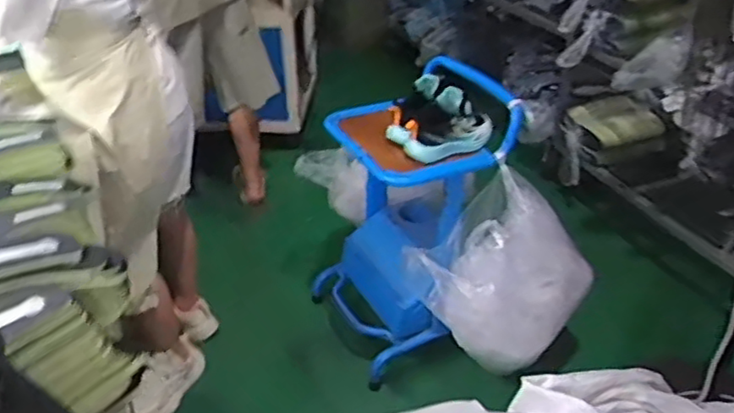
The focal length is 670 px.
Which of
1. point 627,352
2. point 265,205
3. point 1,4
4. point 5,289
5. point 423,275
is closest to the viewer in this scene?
point 5,289

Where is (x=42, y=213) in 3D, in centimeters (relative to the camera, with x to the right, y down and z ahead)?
(-40.3, 0.9, 83.8)

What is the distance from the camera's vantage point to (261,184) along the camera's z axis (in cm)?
217.8

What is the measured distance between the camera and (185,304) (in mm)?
1651

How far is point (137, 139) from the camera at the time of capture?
132.7cm

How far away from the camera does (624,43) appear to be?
1.674 meters

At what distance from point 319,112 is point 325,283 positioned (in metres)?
0.875

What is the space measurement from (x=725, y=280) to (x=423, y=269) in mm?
705

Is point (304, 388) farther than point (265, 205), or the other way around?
point (265, 205)

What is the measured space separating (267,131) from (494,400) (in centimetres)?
120.9

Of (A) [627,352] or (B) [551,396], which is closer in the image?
(B) [551,396]

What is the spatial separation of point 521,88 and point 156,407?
1.475 meters

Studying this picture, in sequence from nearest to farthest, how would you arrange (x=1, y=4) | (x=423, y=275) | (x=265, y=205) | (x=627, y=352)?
(x=1, y=4), (x=423, y=275), (x=627, y=352), (x=265, y=205)

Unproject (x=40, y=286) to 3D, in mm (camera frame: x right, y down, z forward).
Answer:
(-305, 75, 630)

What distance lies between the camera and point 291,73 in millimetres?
2327

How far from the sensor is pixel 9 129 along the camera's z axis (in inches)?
38.88

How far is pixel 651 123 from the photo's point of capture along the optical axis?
1.906m

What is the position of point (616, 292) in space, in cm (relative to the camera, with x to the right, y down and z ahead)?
(59.7, 20.5, 161.1)

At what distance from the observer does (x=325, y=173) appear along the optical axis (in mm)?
1695

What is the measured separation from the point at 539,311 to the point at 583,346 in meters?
0.375

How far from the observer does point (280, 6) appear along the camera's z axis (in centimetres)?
221.0

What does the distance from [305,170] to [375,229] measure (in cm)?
22.8

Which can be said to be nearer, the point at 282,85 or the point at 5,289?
the point at 5,289
